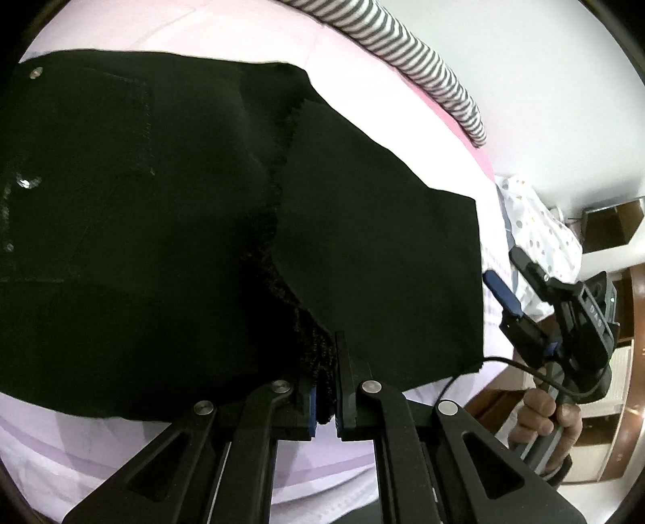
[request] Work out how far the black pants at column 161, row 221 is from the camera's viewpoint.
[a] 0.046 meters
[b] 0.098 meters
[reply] b
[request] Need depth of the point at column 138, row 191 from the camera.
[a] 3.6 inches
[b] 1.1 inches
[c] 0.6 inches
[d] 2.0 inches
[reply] a
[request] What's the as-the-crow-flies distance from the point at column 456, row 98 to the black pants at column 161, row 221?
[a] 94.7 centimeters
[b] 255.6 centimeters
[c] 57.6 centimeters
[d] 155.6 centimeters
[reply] c
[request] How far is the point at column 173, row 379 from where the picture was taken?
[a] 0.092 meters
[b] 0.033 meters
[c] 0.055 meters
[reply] a
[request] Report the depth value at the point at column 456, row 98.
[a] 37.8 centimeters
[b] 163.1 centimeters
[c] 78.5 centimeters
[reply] a
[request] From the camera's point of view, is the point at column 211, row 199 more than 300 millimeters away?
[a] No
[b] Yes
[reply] a
